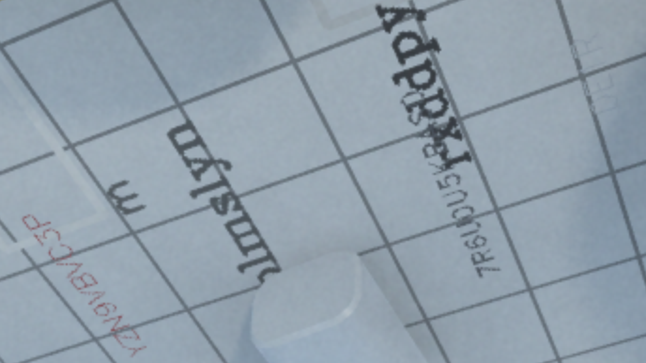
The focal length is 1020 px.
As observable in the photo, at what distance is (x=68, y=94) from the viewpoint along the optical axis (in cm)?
23.2

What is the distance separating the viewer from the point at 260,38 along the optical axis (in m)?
0.223

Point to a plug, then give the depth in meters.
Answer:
(338, 348), 0.242 meters

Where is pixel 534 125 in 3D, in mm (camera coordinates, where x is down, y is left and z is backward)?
(-13, -49, -235)

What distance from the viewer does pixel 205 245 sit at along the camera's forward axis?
25.8 cm

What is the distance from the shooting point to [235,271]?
0.263 m

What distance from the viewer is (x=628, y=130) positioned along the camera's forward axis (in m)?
0.236

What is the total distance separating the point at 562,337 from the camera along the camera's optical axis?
276 mm

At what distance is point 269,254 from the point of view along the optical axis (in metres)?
0.260

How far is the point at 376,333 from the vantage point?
0.244 metres
